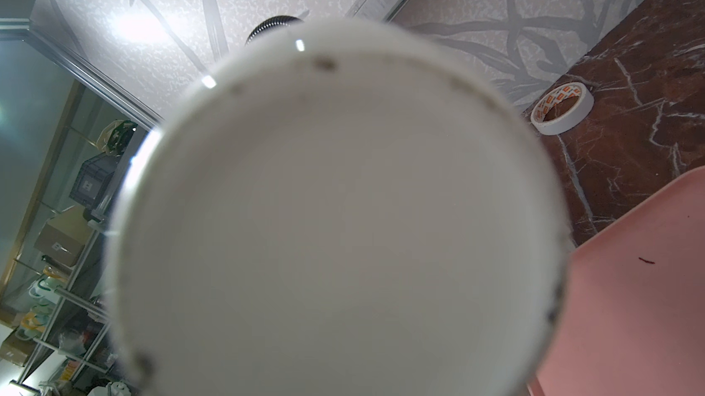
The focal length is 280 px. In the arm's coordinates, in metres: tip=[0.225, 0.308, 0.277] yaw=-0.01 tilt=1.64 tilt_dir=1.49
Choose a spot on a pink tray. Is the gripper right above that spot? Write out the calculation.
Pink tray: at (670, 338)
Going straight down, the gripper lands: below the picture
Gap right in the picture ≈ 0.078 m
Gap up in the picture ≈ 0.094 m
Picture right, in the arm's axes = (cos(yaw), sin(yaw)) = (cos(-0.01), sin(-0.01)) = (1.000, -0.010)
Picture up, in the arm's axes = (-sin(yaw), cos(yaw)) = (0.010, 1.000)
Move = gap right · picture right + gap up · picture up = 0.078 · (1.000, -0.010) + 0.094 · (0.010, 1.000) = (0.079, 0.093) m
Goal = tip + move = (0.225, 0.308) + (0.079, 0.093) = (0.304, 0.401) m
Length of the move = √(0.079² + 0.093²) = 0.122 m
Lined up (within 0.02 m)? 0.122 ≥ 0.02, so no
